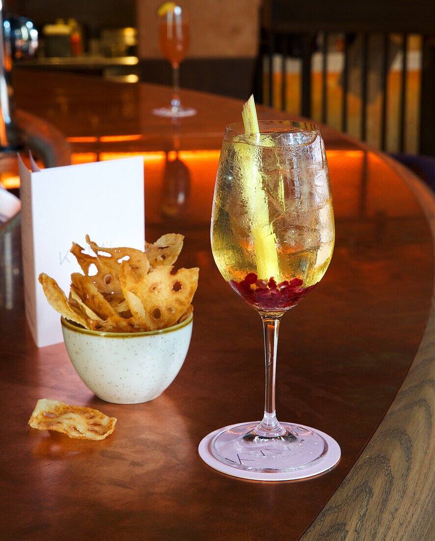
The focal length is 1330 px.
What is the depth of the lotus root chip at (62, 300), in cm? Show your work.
Opposite edges: (40, 273), (87, 328)
True size ≈ 5.2 cm
Size in the image = sqrt((87 - 40)^2 + (328 - 273)^2) = 72 px
Distance = focal length * true size / size in the image = 1330 * 5.2 / 72 = 96.1 cm
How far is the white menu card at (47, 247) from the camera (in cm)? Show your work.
Opposite edges: (60, 166), (60, 343)
True size ≈ 14.5 cm
Size in the image = 343 - 166 = 177 px
Distance = focal length * true size / size in the image = 1330 * 14.5 / 177 = 109.0 cm
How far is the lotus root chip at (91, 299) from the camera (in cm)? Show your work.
Opposite edges: (72, 273), (107, 318)
True size ≈ 4.2 cm
Size in the image = sqrt((107 - 72)^2 + (318 - 273)^2) = 57 px
Distance = focal length * true size / size in the image = 1330 * 4.2 / 57 = 98.0 cm
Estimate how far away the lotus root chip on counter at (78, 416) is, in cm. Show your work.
Opposite edges: (32, 411), (113, 430)
True size ≈ 5.9 cm
Size in the image = sqrt((113 - 32)^2 + (430 - 411)^2) = 83 px
Distance = focal length * true size / size in the image = 1330 * 5.9 / 83 = 94.5 cm
